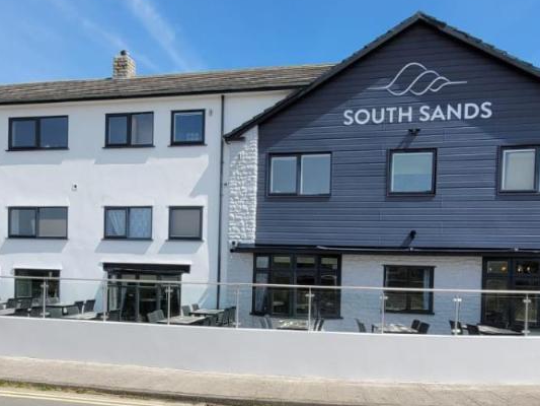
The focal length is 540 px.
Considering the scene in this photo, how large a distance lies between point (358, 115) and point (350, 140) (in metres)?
0.85

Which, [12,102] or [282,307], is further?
[12,102]

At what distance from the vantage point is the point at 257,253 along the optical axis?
18134 mm

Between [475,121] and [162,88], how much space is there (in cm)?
1098

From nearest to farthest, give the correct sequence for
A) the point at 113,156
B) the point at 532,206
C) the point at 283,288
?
the point at 283,288 < the point at 532,206 < the point at 113,156

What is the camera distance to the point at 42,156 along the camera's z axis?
68.4ft

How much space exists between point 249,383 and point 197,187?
384 inches

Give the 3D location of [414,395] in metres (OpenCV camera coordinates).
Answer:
(2.80, 3.72, 9.98)

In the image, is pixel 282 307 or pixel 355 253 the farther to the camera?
pixel 355 253

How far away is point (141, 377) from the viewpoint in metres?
10.9

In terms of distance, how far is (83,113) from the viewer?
20883mm

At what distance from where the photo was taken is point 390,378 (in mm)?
11153

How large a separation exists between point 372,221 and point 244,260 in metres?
4.45

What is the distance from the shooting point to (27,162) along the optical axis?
20923 millimetres

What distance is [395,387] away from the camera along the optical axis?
10675 millimetres

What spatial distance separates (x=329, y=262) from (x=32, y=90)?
14328 mm

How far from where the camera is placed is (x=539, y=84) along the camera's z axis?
16917 mm

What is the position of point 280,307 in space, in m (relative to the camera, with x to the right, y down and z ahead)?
(0.24, 2.55, 12.77)

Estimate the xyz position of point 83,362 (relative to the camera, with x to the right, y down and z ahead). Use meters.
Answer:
(-4.42, 3.80, 12.27)

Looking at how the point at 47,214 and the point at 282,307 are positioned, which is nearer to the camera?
the point at 282,307

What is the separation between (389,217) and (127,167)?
31.5 ft

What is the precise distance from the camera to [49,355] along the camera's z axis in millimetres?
12531

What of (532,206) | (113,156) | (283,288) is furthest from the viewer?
(113,156)
